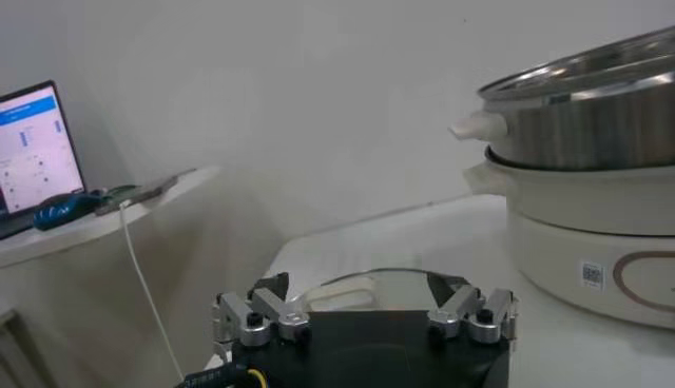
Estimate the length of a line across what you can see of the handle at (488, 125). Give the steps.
Real span ≈ 5.1 cm
Edges: (455, 124), (506, 126)
Apparent span = √((506 - 455)² + (126 - 124)²) = 51 px
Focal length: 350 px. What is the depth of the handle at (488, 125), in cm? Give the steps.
Depth = focal length × real span / apparent span = 350 × 5.1 / 51 = 35.0 cm
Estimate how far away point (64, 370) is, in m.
1.01
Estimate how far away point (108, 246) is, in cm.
86.8
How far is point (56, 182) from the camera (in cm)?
69.5
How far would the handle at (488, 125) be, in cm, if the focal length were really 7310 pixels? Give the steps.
Depth = focal length × real span / apparent span = 7310 × 5.1 / 51 = 731.0 cm
